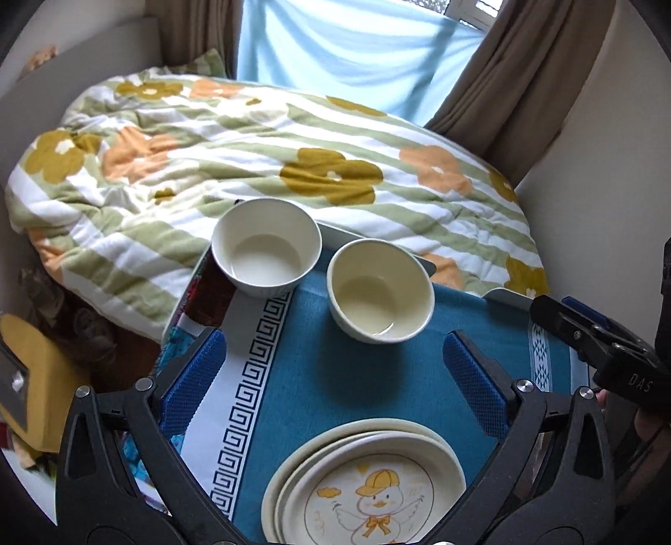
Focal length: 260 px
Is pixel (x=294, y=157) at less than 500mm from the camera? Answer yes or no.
No
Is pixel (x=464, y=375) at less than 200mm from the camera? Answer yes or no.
Yes
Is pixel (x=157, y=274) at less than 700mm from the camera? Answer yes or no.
Yes
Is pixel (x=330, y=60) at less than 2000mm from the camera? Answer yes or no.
Yes
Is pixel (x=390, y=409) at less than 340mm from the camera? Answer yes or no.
Yes
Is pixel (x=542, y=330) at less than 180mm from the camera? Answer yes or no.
No
